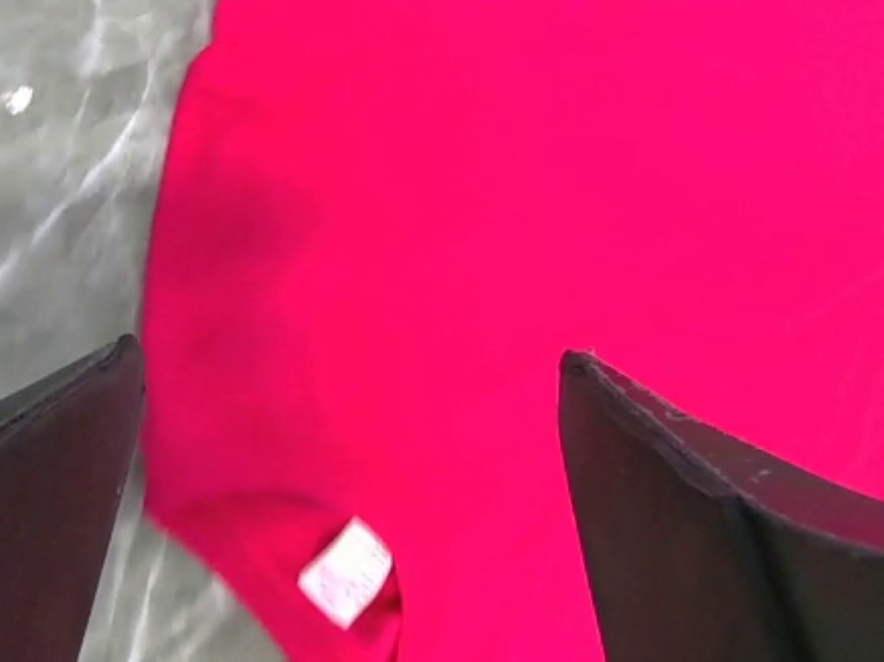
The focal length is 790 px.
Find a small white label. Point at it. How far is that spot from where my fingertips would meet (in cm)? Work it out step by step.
Where the fingertips would meet: pixel (347, 364), depth ≈ 14.9 cm
Small white label: pixel (344, 580), depth ≈ 29.8 cm
Forward = object depth - fingertip depth = 29.8 - 14.9 = 14.9 cm
Right of the fingertips ≈ -0.7 cm
Down from the fingertips ≈ 9.9 cm
Distance = sqrt(forward^2 + right^2 + down^2) = sqrt(14.9^2 + (-0.7)^2 + 9.9^2) = 17.9 cm
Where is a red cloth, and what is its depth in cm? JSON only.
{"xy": [474, 152], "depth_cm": 32.5}
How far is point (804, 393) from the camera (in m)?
0.485
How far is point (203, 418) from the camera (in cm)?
26.5
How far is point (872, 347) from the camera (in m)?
0.530
